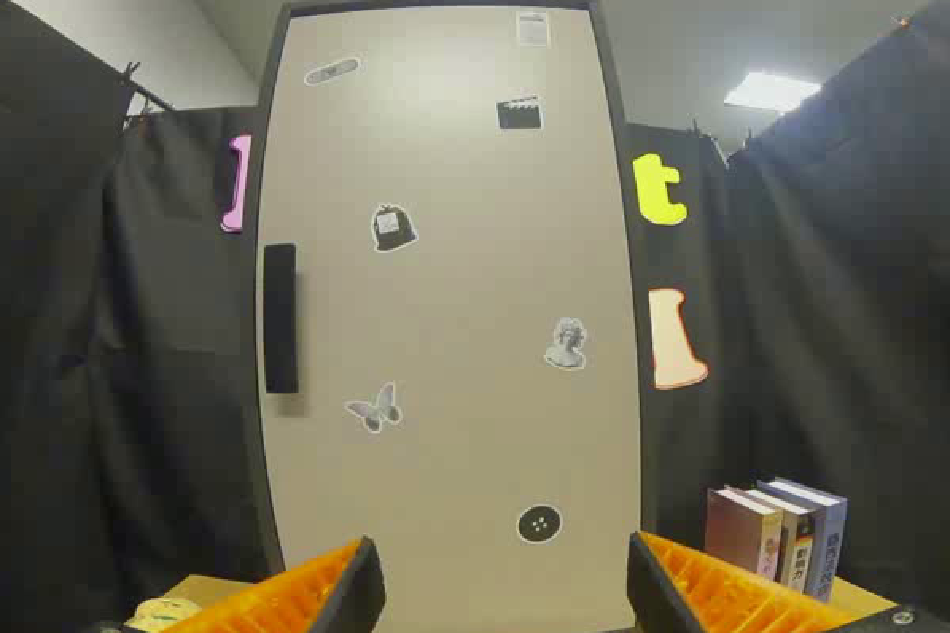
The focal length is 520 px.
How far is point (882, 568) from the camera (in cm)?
74.5
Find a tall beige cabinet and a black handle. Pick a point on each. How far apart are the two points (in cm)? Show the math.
Tall beige cabinet: at (447, 336), depth ≈ 40.6 cm
Black handle: at (280, 317), depth ≈ 38.4 cm
Offset across the image ≈ 13.3 cm
Depth offset = 40.6 - 38.4 = 2.2 cm
Total distance = √(offset across the image² + depth offset²) = √(13.3² + 2.2²) = 13.5 cm
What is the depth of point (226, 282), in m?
1.106
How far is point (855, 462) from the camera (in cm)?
90.2
